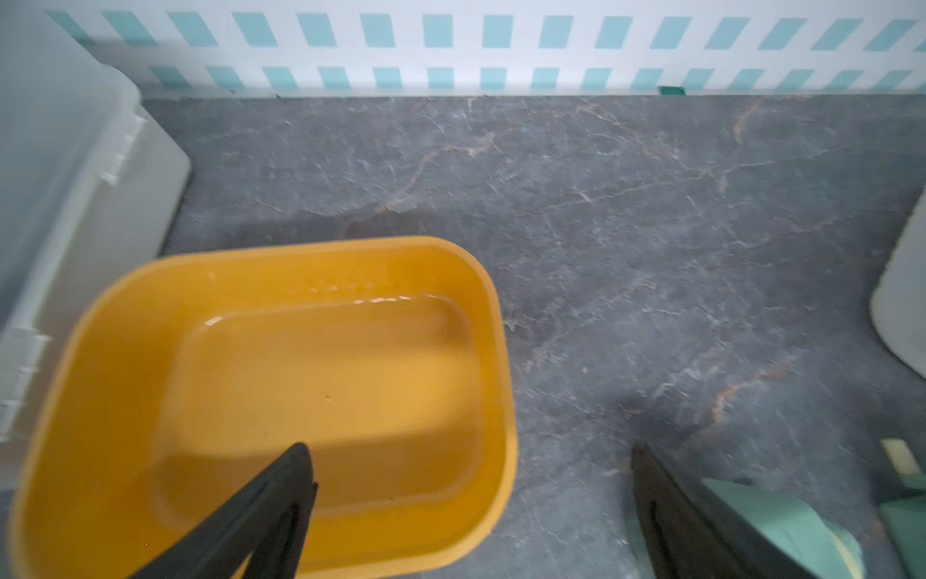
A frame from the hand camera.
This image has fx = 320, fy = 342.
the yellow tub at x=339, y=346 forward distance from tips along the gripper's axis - 13.6 centimetres
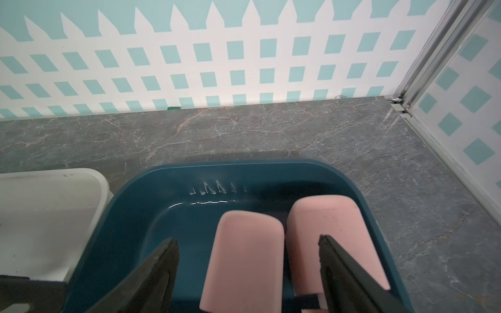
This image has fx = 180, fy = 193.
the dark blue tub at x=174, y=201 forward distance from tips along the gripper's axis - 11.7 centimetres
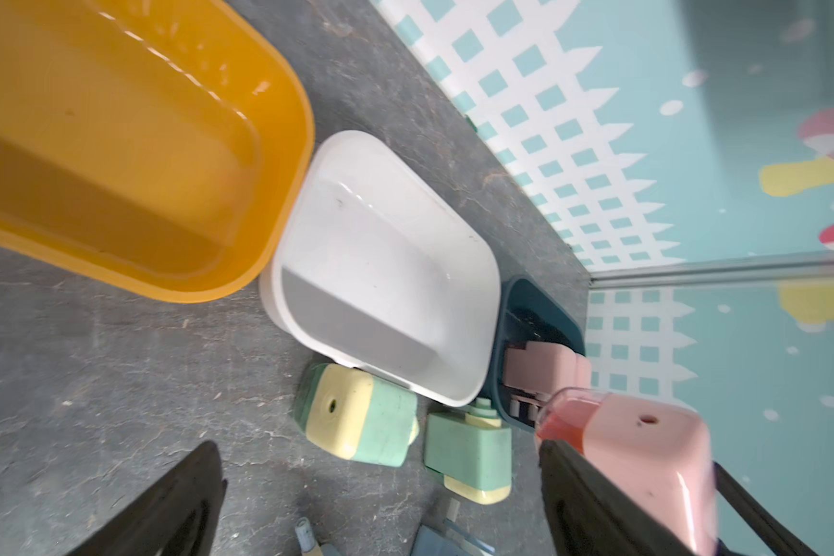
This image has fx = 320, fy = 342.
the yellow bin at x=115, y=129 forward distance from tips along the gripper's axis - 15.9 centimetres
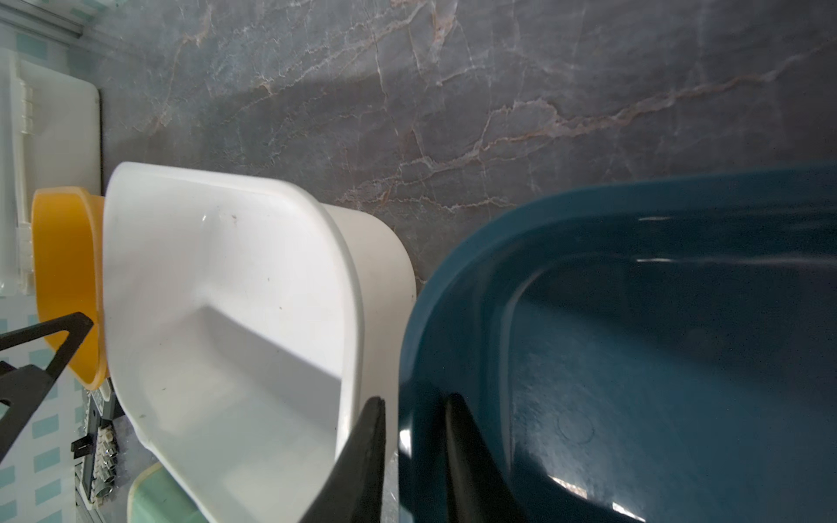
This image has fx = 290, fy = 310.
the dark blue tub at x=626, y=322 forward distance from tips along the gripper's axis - 2.3 centimetres
